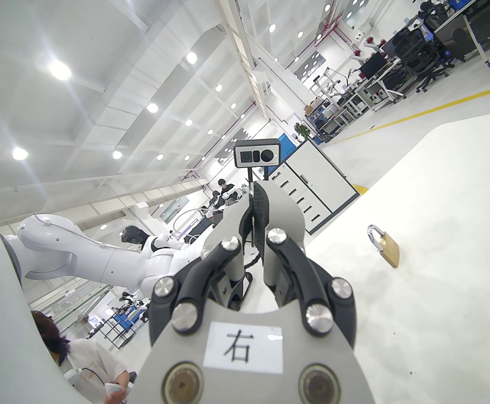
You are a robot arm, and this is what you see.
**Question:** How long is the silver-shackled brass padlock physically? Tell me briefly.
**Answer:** Taking its longest dimension, the silver-shackled brass padlock measures about 6.4 cm.

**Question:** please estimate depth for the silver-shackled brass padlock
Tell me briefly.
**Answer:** The camera sees the silver-shackled brass padlock at a depth of 26.6 cm.

